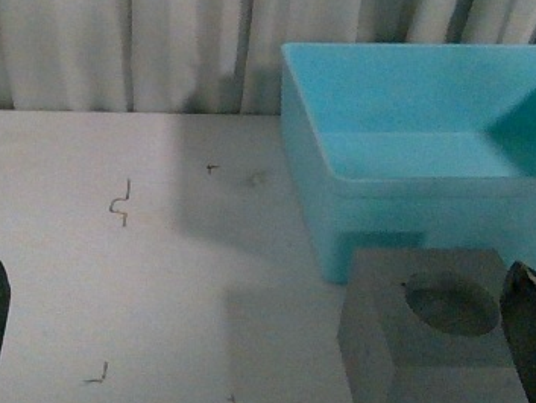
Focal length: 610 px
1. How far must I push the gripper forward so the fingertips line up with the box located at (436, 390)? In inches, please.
4.9 in
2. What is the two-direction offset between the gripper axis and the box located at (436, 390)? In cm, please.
Right 11.8 cm, down 19.3 cm
